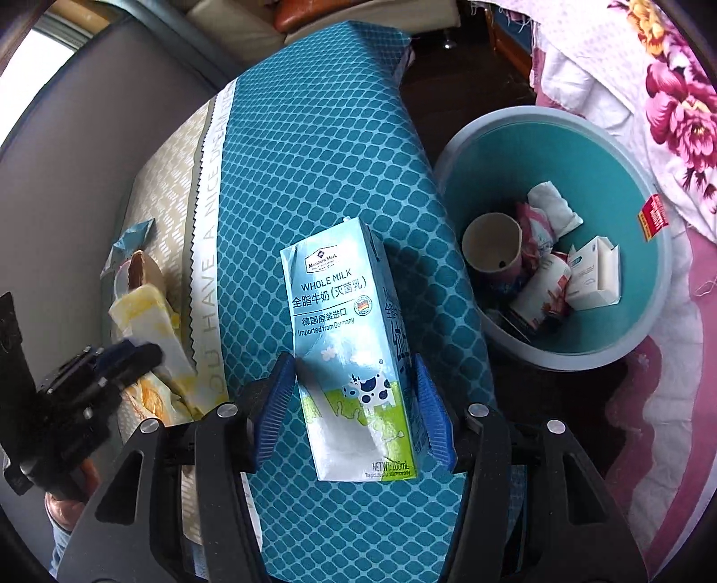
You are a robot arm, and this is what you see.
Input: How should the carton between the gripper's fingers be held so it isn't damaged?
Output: Gently, without crushing its sides
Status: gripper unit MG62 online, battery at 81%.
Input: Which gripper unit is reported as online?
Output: MG62
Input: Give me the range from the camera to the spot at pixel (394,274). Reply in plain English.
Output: Somewhere near 152 millimeters.
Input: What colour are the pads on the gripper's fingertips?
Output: Blue
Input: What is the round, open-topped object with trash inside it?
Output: It is a plastic bin or tub.
